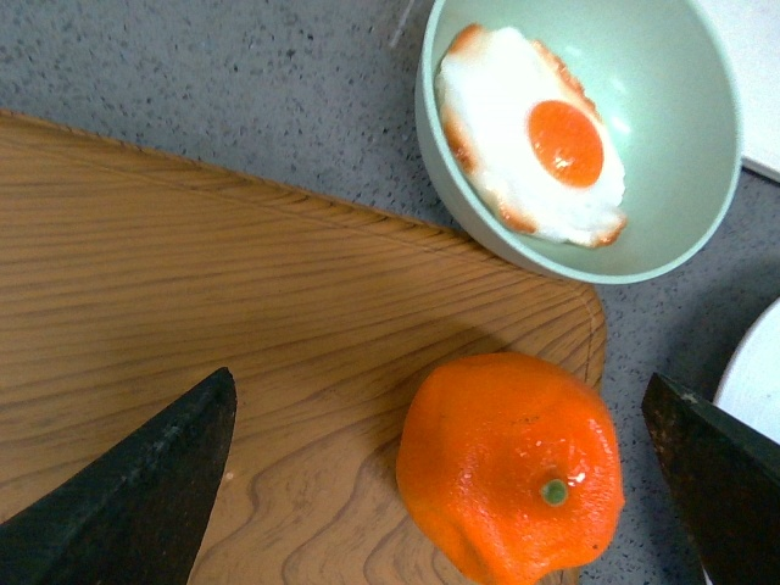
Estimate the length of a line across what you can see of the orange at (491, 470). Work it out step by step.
Physical size ≈ 6.6 cm
Endpoints: (398, 480), (618, 458)
Size in pixels = √((618 − 398)² + (480 − 458)²) = 221 px
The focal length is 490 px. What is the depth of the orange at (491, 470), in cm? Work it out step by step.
Depth = focal length × physical size / size in pixels = 490 × 6.6 / 221 = 14.6 cm
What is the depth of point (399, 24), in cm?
21.4
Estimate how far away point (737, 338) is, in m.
0.253
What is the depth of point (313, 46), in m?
0.202
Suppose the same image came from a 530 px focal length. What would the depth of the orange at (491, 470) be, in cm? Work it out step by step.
Depth = focal length × physical size / size in pixels = 530 × 6.6 / 221 = 15.8 cm
